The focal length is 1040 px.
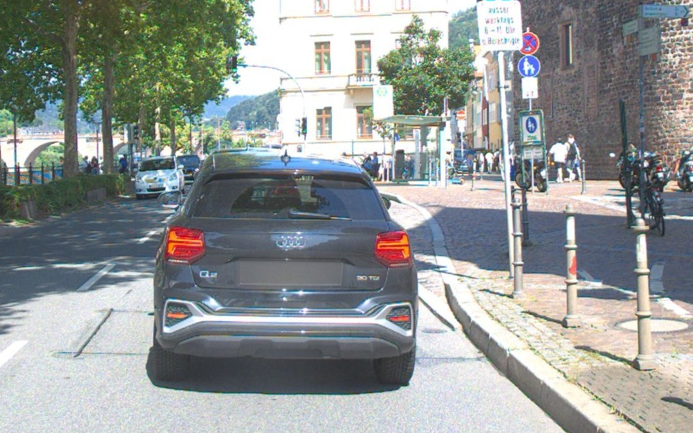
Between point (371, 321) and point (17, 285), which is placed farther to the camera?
point (17, 285)

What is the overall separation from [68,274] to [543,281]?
20.1 ft

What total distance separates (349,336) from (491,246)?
9.35 m

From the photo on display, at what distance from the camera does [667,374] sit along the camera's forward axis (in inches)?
257

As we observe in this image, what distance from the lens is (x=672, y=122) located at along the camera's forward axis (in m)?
40.8

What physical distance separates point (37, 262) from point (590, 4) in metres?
36.7

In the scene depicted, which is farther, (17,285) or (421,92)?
(421,92)

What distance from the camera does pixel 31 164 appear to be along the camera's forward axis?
4615 cm

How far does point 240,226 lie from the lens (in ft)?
20.7

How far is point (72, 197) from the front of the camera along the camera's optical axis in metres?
33.2

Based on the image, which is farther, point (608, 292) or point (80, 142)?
point (80, 142)

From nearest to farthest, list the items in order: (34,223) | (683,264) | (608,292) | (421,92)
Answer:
1. (608,292)
2. (683,264)
3. (34,223)
4. (421,92)

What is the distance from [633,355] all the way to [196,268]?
2927 mm

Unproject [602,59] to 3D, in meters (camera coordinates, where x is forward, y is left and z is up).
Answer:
(45.88, -11.13, 6.53)

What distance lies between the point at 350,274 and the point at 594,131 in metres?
42.1

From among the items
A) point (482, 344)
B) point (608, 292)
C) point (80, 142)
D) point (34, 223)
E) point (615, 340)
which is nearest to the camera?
point (615, 340)

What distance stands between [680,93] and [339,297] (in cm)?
3681

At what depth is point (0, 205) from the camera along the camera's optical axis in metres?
26.3

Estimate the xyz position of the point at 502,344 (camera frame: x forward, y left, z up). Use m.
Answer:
(7.85, -1.16, -0.90)

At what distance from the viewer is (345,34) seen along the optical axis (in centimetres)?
6852

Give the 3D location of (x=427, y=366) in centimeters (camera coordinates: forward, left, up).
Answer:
(699, -53, -95)

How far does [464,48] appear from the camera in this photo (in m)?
44.5

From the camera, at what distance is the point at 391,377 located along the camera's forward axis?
6703 mm
